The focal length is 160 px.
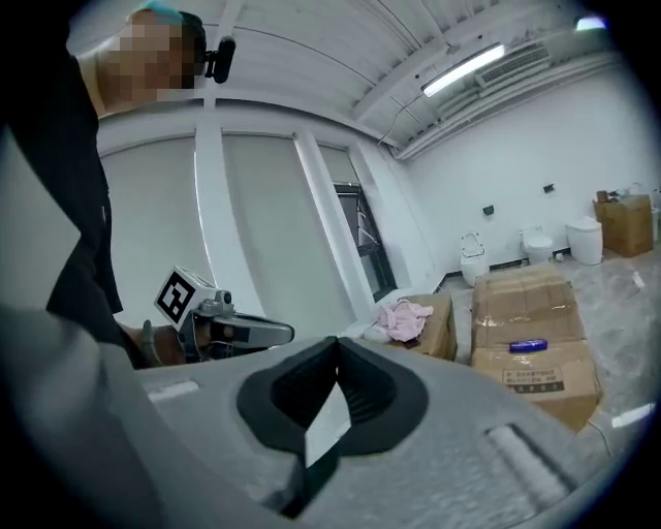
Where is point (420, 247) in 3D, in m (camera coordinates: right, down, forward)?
(1.414, -0.199, 2.311)

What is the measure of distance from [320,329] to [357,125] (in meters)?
2.593

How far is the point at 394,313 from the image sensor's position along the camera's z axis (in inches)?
37.21

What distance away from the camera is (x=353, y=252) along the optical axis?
144.1 centimetres

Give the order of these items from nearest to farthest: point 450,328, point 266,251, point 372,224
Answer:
point 450,328
point 266,251
point 372,224

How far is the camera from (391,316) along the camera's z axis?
0.926 meters

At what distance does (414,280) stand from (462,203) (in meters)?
1.814

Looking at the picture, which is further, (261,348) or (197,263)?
(197,263)

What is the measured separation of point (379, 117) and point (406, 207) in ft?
4.900

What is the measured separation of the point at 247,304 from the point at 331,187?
1251mm

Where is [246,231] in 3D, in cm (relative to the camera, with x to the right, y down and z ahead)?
(-67.4, -21.8, 112.0)

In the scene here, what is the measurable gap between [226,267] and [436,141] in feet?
11.980

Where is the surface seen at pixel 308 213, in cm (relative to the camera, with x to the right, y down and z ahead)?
(-23.9, -45.6, 148.6)

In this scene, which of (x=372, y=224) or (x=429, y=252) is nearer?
(x=372, y=224)

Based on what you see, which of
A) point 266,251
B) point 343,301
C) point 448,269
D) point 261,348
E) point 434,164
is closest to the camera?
point 261,348

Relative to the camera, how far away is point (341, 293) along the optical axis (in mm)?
1524

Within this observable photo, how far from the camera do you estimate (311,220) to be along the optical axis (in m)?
1.491

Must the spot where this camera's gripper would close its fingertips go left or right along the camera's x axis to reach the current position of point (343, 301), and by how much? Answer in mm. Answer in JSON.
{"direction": "right", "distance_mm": 113}

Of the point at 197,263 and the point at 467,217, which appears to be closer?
the point at 197,263

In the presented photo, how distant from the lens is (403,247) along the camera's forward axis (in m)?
1.966

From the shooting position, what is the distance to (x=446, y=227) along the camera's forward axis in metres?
2.594

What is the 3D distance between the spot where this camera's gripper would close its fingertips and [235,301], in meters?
0.974

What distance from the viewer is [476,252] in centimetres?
203.6

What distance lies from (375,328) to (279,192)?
4.510ft

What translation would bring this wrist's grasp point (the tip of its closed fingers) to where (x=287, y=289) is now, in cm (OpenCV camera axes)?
(-35.9, 19.1, 112.2)

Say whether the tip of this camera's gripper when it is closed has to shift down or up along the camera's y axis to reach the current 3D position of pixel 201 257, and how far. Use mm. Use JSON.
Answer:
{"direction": "up", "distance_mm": 67}

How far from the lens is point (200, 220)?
94.0 cm
